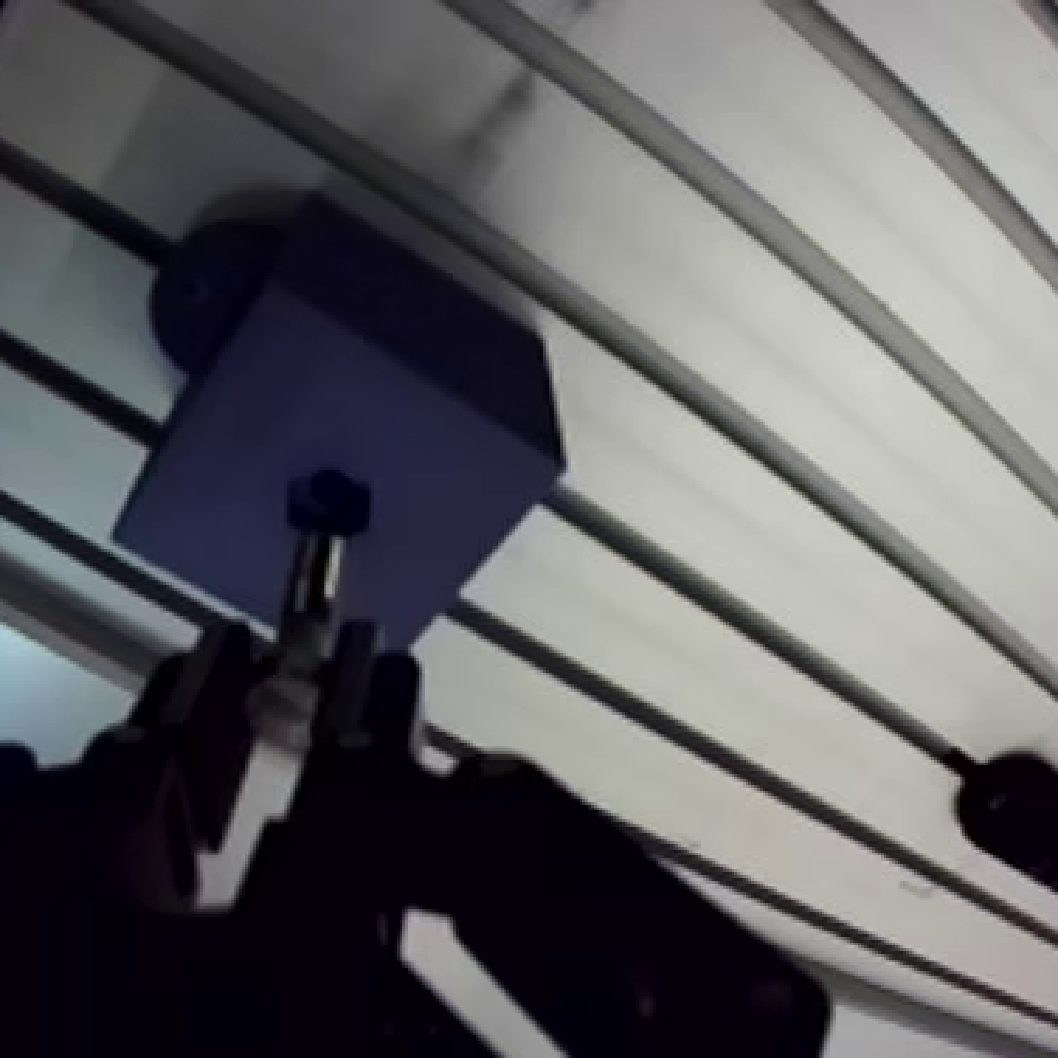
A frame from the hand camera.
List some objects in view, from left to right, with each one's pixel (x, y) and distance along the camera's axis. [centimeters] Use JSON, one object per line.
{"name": "black plastic part", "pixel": [204, 288], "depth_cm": 26.7}
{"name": "black plastic part", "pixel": [330, 502], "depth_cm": 23.5}
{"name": "blue box", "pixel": [355, 355], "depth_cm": 21.4}

